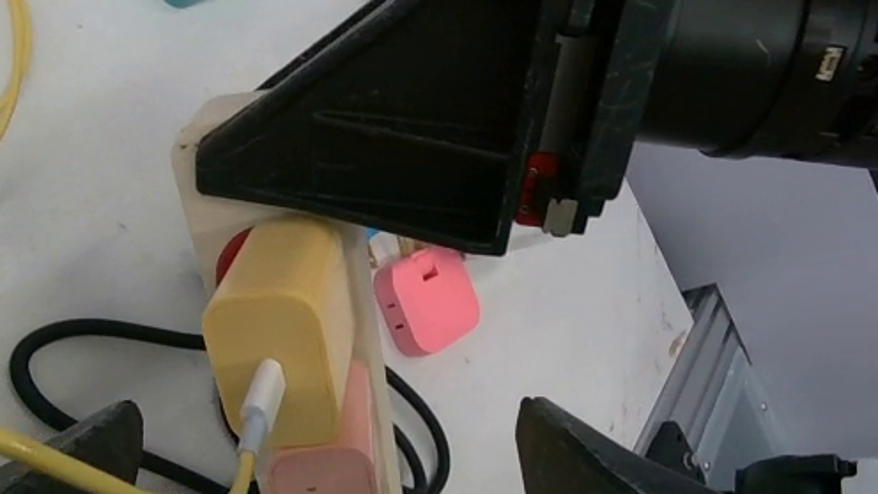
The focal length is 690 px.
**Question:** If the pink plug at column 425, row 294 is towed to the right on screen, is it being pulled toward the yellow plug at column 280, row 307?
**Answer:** no

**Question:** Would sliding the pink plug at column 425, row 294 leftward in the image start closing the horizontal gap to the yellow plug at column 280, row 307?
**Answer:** yes

